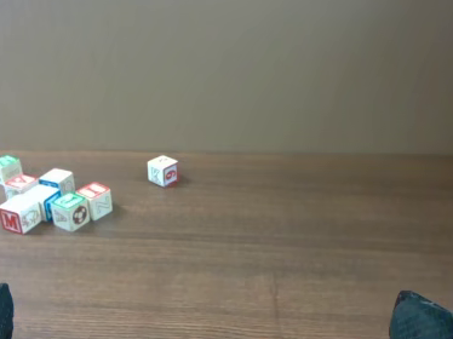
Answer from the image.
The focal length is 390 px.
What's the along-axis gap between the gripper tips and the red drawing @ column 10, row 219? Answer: Approximately 29.1 centimeters.
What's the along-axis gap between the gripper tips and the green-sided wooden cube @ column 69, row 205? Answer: Approximately 30.0 centimeters.
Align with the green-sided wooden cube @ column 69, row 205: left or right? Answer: Left.
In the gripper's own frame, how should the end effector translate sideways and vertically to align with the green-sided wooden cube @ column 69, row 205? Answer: Left 14.7 centimeters, then down 14.6 centimeters.
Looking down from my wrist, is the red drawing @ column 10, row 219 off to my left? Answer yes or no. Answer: Yes.
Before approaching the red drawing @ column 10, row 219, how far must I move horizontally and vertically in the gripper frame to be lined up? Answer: Left 21.2 centimeters, then down 16.0 centimeters.
